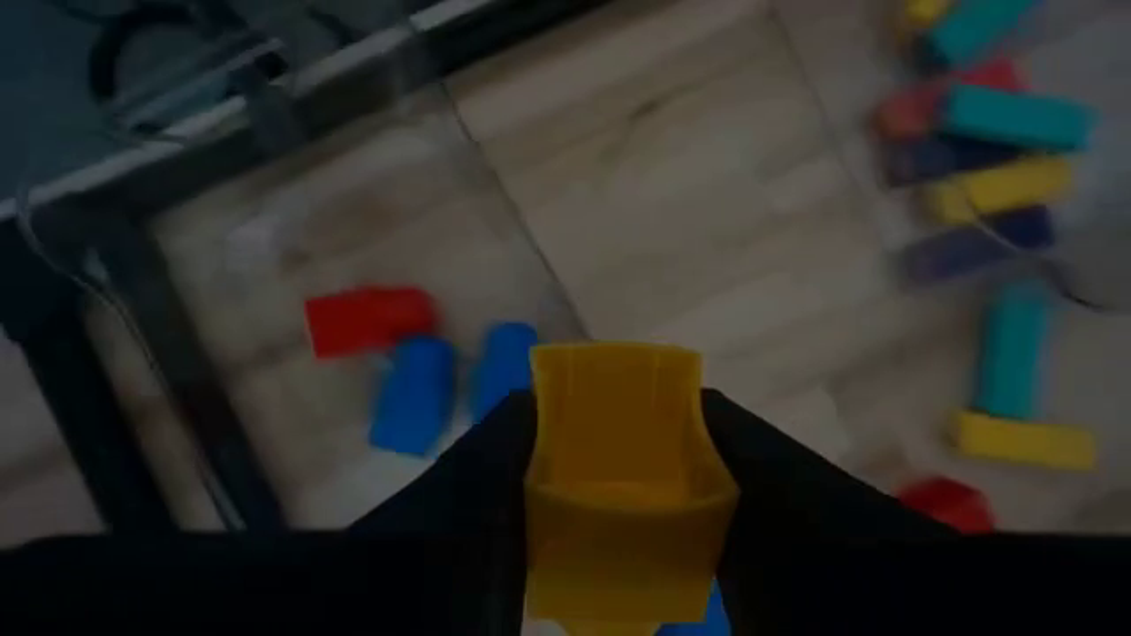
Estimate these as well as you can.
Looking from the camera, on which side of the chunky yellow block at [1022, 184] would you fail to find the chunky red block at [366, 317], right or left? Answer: Right.
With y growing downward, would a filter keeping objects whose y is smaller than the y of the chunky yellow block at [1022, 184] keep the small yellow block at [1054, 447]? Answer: No.
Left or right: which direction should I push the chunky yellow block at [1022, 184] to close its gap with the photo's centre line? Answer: Left.
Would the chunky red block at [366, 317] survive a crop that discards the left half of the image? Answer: No.
